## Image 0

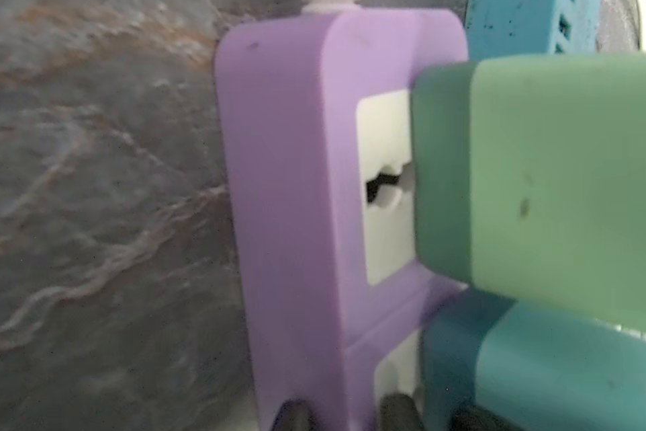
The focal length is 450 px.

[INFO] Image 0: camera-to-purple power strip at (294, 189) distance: 3 inches
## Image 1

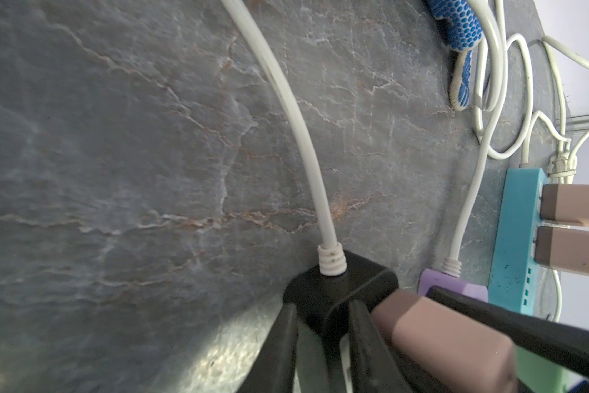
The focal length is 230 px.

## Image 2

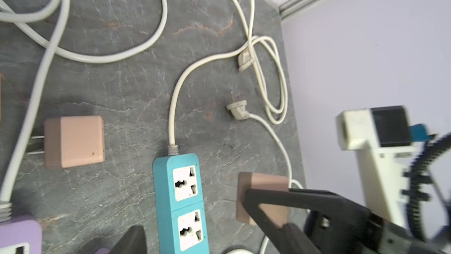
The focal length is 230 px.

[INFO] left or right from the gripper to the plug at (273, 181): Right
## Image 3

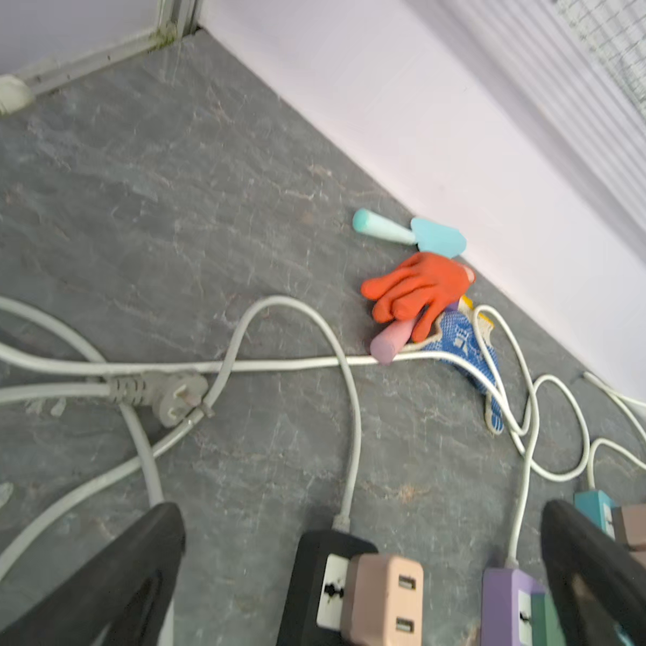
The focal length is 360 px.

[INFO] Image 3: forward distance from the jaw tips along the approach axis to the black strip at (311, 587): 3 inches
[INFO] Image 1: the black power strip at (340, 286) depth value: 4 inches
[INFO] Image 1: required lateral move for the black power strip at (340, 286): Right
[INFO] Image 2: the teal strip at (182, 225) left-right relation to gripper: Left
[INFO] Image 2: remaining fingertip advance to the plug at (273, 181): 4 inches
